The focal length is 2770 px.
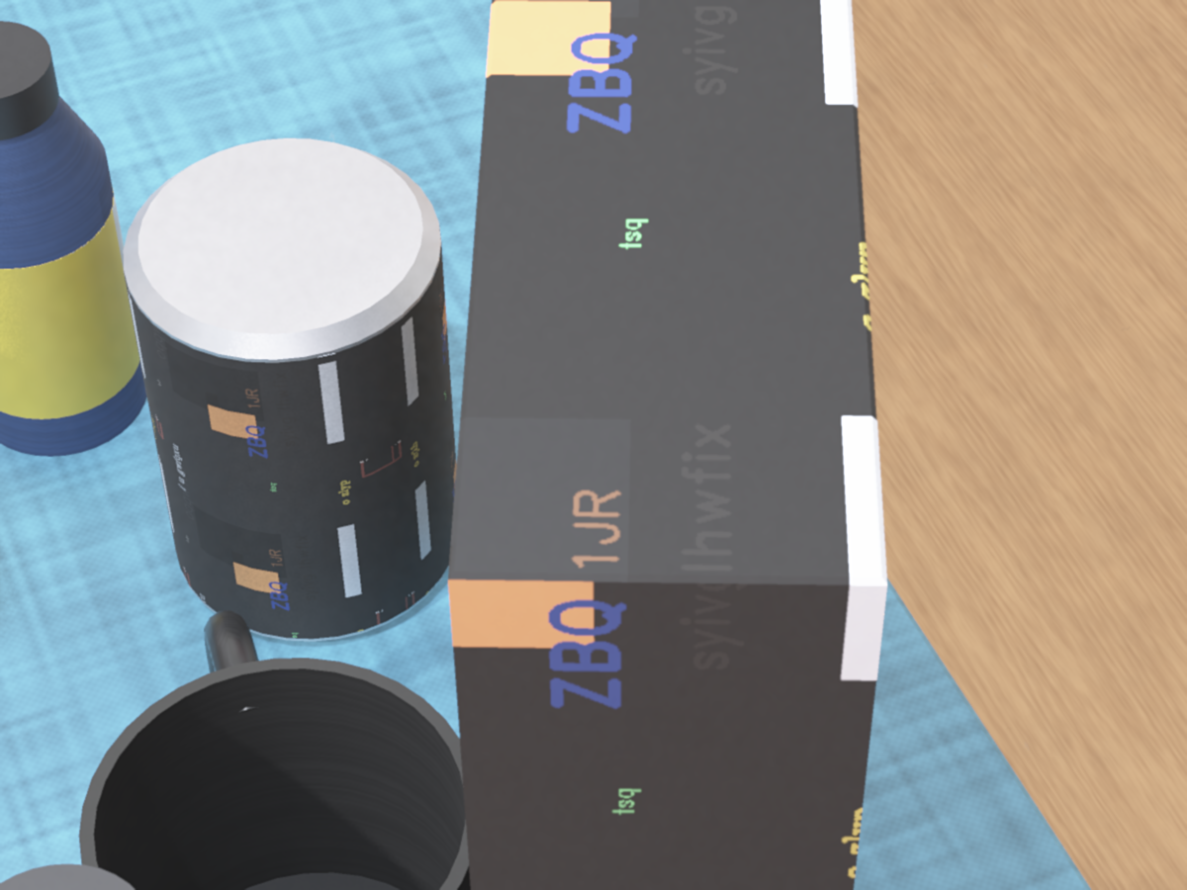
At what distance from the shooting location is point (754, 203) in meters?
0.416

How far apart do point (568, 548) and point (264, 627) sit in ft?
1.100

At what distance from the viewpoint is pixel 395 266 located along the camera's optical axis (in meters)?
0.635

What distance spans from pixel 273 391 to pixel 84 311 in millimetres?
104

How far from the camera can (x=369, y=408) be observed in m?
0.642

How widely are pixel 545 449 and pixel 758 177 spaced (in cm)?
6.4

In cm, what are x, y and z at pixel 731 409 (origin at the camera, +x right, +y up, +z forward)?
(1.9, 0.5, 38.8)

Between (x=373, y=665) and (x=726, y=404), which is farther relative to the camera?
(x=373, y=665)

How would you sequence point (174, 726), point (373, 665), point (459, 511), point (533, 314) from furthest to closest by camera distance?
1. point (373, 665)
2. point (174, 726)
3. point (533, 314)
4. point (459, 511)

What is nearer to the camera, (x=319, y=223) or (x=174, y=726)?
(x=174, y=726)

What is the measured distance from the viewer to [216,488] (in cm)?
66.0

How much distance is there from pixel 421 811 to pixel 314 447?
90mm

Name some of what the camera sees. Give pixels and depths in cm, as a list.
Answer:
- can (298,384): 62.8 cm

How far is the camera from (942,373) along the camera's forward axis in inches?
72.26

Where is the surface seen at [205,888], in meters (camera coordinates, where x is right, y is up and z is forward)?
(-0.089, -0.102, 0.637)

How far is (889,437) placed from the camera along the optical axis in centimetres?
179.7

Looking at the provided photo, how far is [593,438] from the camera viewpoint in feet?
1.261

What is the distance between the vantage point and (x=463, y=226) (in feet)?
2.639
